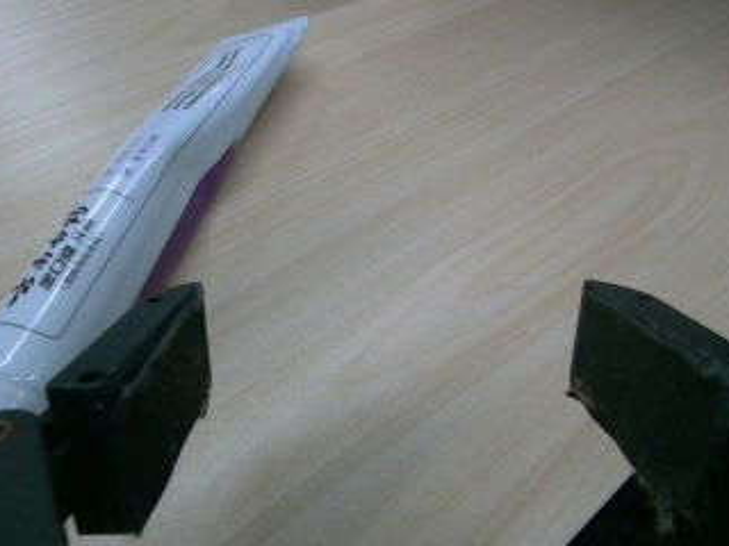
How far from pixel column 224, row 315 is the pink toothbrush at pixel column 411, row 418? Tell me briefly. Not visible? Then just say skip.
skip
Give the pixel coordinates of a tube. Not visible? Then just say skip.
column 133, row 192
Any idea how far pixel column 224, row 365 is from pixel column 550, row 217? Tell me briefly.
Roughly 125 mm in a straight line.
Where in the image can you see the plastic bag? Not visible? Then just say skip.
skip
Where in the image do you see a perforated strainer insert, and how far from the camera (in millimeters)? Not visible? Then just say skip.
skip
